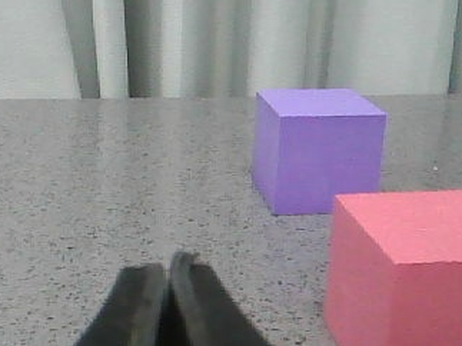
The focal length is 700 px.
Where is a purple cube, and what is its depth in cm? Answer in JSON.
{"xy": [316, 152], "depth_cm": 39.2}
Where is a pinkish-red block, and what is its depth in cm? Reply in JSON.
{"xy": [441, 300], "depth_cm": 23.4}
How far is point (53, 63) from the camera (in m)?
0.644
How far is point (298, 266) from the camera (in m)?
0.347
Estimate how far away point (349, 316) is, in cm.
27.1
